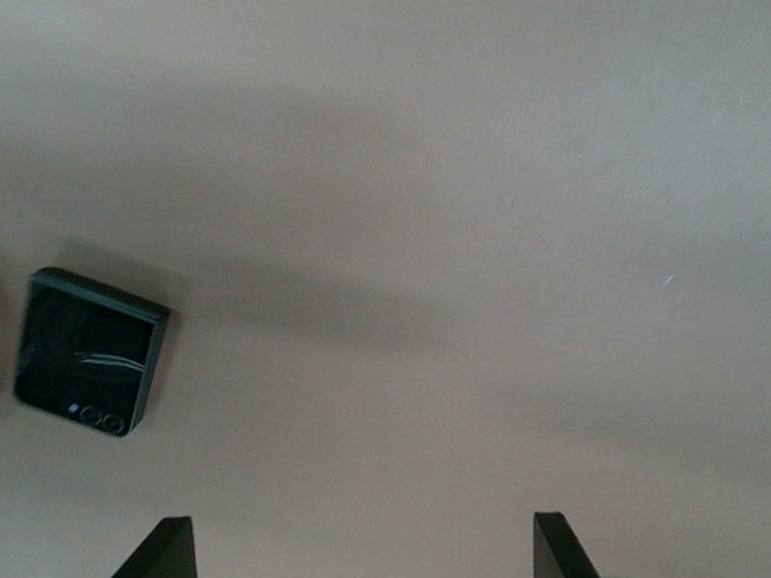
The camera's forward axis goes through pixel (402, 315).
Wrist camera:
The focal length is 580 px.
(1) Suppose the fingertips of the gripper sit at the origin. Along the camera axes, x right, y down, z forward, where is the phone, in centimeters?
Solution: [-16.2, -4.0, 15.3]
